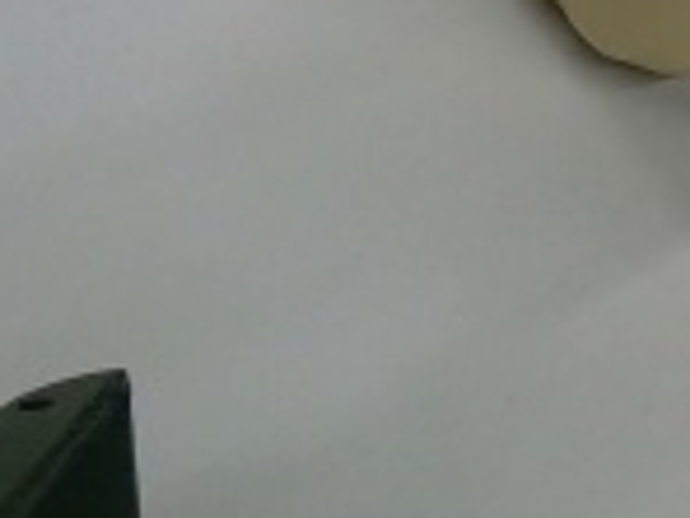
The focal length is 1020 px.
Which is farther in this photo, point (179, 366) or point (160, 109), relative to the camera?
point (160, 109)

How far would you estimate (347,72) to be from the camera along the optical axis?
214 mm

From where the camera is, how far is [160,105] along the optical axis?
0.204 m

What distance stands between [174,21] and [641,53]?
96mm

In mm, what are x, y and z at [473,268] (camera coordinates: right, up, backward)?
(25, -2, -192)

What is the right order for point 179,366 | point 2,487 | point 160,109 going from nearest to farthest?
point 2,487 → point 179,366 → point 160,109

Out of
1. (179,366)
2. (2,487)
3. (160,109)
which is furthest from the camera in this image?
(160,109)

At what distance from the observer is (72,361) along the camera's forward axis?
0.564 feet

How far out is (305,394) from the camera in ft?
0.570

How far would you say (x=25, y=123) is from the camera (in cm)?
19.7

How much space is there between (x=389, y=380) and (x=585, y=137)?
72 millimetres

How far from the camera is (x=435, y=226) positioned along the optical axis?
7.71 inches

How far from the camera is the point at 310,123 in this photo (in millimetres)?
205

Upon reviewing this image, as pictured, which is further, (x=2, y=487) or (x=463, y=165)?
(x=463, y=165)

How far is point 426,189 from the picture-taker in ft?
0.658

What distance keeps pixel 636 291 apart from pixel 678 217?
0.022m

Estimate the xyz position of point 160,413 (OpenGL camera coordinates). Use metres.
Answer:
(-0.030, -0.026, -0.169)

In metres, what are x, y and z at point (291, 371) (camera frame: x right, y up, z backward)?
(-0.009, -0.020, -0.176)

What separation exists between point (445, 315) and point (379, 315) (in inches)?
0.48

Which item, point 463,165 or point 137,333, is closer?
point 137,333

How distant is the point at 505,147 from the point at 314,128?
1.54 inches

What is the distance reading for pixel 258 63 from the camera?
0.212 metres
